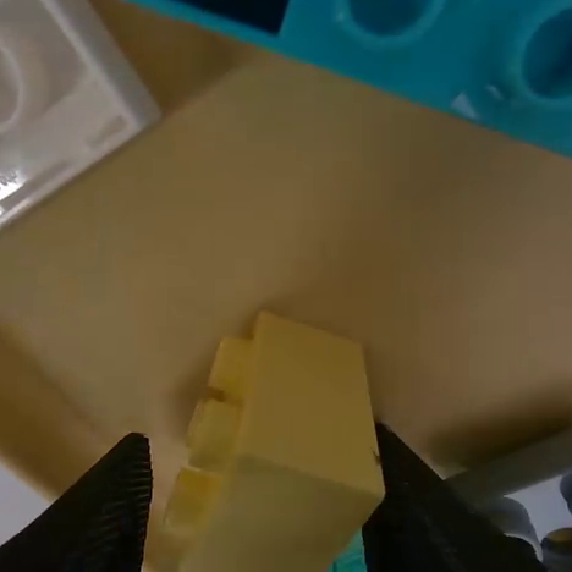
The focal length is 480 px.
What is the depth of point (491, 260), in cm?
7.8
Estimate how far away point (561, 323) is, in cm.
8.2
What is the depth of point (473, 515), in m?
0.06
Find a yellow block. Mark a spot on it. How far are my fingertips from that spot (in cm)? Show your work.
Where the fingertips would meet: at (247, 456), depth ≈ 9.5 cm
Yellow block: at (285, 440), depth ≈ 6.5 cm
Ahead = object depth − fingertip depth = 6.5 − 9.5 = -3.0 cm
Right of the fingertips ≈ 0.5 cm
Down from the fingertips ≈ -1.3 cm
Total distance = √(ahead² + right² + down²) = √((-3.0)² + 0.5² + (-1.3)²) = 3.3 cm
